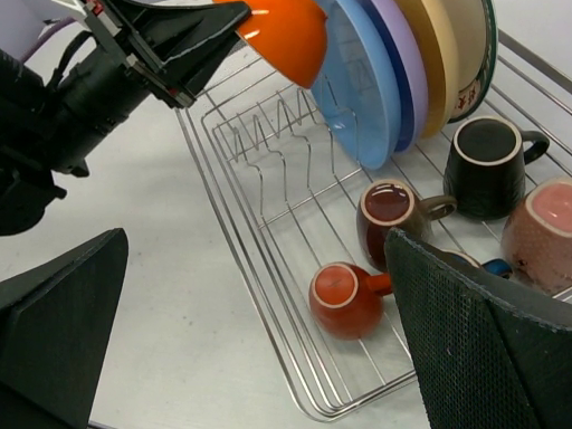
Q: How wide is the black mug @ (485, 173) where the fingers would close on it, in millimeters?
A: ~68 mm
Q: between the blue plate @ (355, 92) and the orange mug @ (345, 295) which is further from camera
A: the blue plate
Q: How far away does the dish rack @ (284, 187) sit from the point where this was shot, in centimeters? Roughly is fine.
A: ~52 cm
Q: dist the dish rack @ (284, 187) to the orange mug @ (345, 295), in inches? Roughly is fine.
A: ~8 in
